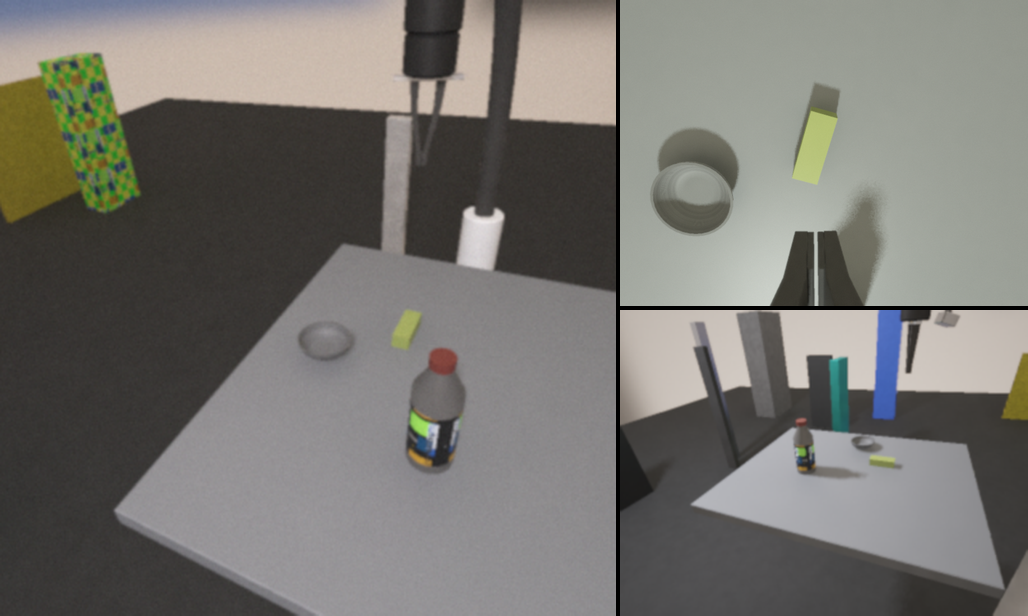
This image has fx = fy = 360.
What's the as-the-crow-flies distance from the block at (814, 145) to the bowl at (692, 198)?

15.8 cm

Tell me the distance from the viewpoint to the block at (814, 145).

37.3 cm

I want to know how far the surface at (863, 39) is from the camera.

36.2 cm

